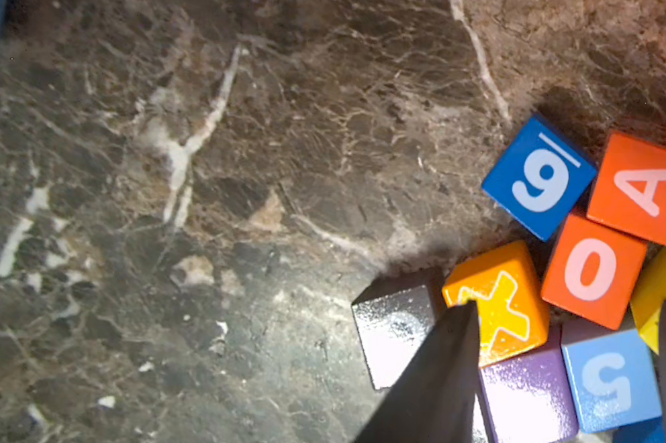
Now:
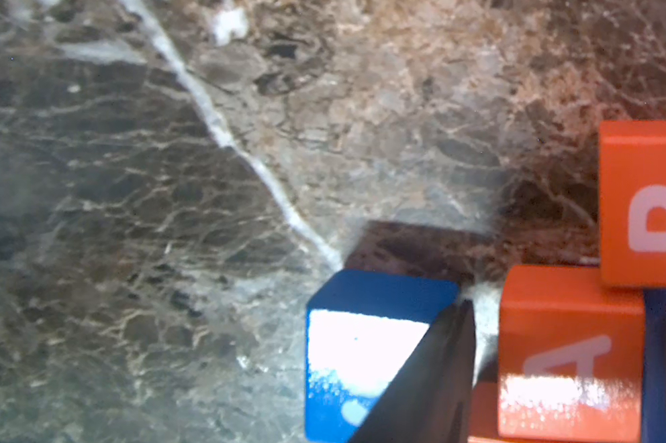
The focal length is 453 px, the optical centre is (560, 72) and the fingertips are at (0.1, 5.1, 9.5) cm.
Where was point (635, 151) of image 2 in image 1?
out of view
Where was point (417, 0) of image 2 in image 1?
out of view
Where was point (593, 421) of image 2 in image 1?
[653, 229]
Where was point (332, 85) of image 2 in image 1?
[535, 0]
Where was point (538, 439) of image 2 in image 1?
[610, 227]
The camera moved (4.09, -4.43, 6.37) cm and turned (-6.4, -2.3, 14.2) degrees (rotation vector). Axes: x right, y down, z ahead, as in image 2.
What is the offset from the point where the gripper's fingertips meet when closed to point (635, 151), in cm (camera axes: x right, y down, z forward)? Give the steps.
Same point in image 1: out of view, so can't triangulate
Depth by eye ≈ 8.6 cm
Right of the camera = (x - centre x) × depth / focal length = (635 - 560) × 8.6 / 453 = 1.4 cm
Down from the camera = (y - centre y) × depth / focal length = (151 - 72) × 8.6 / 453 = 1.5 cm
Offset = (right, down, depth) - fingertips = (1.4, 1.5, 8.6) - (0.1, 5.1, 9.5) = (1.3, -3.6, -0.9) cm
Is that point where the fingertips would close? no
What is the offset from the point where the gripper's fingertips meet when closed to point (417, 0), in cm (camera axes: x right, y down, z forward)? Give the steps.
Same point in image 1: out of view, so can't triangulate
Depth by eye ≈ 10.0 cm
Right of the camera = (x - centre x) × depth / focal length = (417 - 560) × 10.0 / 453 = -3.2 cm
Down from the camera = (y - centre y) × depth / focal length = (0 - 72) × 10.0 / 453 = -1.6 cm
Offset = (right, down, depth) - fingertips = (-3.2, -1.6, 10.0) - (0.1, 5.1, 9.5) = (-3.3, -6.7, 0.5) cm
Is that point where the fingertips would close? no
